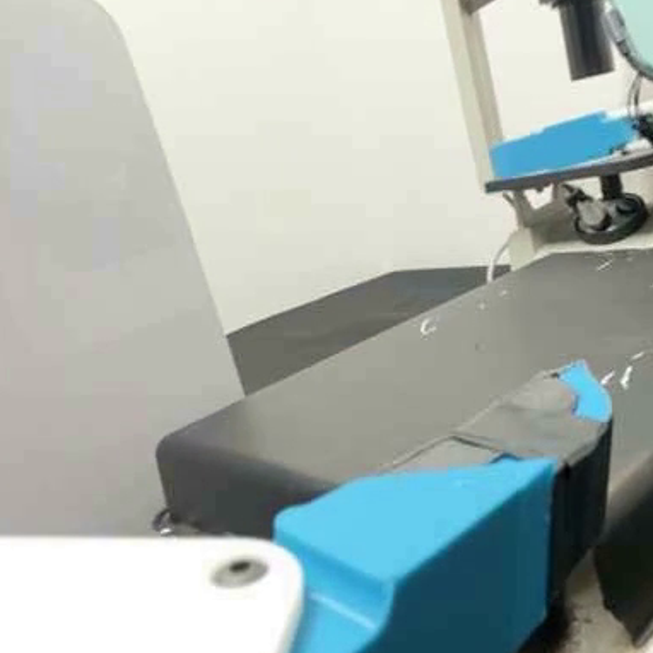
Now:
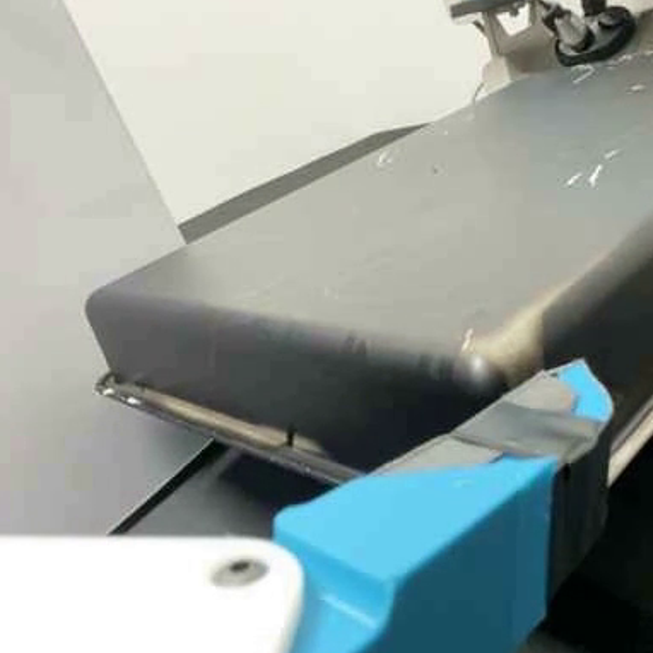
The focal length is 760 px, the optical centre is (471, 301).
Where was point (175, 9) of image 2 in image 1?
[225, 150]
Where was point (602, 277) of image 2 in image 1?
[638, 483]
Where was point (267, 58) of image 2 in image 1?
[302, 197]
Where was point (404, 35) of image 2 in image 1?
[431, 186]
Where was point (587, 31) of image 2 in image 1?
[605, 214]
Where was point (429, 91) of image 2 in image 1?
[450, 237]
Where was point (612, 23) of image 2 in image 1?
[628, 208]
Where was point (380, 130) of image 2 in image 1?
[401, 270]
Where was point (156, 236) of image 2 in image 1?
[220, 378]
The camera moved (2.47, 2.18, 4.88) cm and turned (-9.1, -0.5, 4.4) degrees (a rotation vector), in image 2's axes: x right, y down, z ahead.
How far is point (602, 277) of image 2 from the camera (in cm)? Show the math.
Same point in image 1: (638, 483)
Lens distortion: small
Without the rotation = (638, 483) rotated by (9.1, 0.5, -4.4) degrees = (650, 346)
Shift in y = 346 - 277 = 69 px
Pixels from centre = 346 - 301 = 45 px
Depth = (focal length × move down - pixels from centre × move ahead) / shift = (760 × 2.18 - 45 × 4.88) / 69 = (1656.8 - 219.6) / 69 = 1437.2 / 69 = 20.8 cm
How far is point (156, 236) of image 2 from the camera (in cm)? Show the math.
Same point in image 1: (220, 378)
Lens distortion: small
Without the rotation = (220, 378) rotated by (9.1, 0.5, -4.4) degrees = (231, 276)
Shift in x = 231 - 156 = 75 px
Pixels from centre = 231 - 471 = -240 px
Depth = (focal length × move right - pixels from centre × move ahead) / shift = (760 × 2.47 - (-240) × 4.88) / 75 = (1877.2 - (-1171.2)) / 75 = 3048.4 / 75 = 40.6 cm
